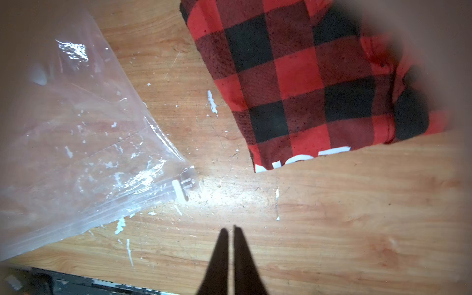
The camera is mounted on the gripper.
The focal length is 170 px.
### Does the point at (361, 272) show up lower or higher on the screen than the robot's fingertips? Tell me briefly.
The point at (361, 272) is lower in the picture.

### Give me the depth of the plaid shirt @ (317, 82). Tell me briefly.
159 mm, roughly.

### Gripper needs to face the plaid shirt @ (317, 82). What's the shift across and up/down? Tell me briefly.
Shift 81 mm to the right and 67 mm up.

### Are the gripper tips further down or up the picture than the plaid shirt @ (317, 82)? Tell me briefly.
In the picture, the gripper tips appear further down.

